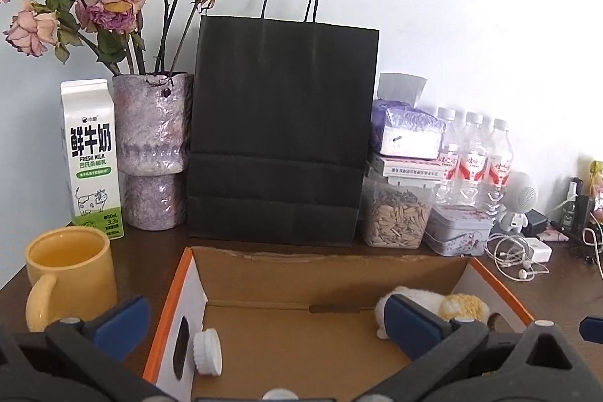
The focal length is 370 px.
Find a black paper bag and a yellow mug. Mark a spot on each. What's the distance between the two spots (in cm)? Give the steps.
Black paper bag: at (282, 95), depth ≈ 49.1 cm
Yellow mug: at (76, 277), depth ≈ 30.6 cm
Offset across the image ≈ 29.5 cm
Depth offset = 49.1 - 30.6 = 18.5 cm
Distance = √(offset across the image² + depth offset²) = √(29.5² + 18.5²) = 34.8 cm
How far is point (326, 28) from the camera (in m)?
0.46
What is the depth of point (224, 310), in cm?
38.2
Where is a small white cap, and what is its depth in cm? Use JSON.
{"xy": [208, 355], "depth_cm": 27.8}
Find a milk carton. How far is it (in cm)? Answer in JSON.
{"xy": [87, 103], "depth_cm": 43.6}
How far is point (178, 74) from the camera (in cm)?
48.5
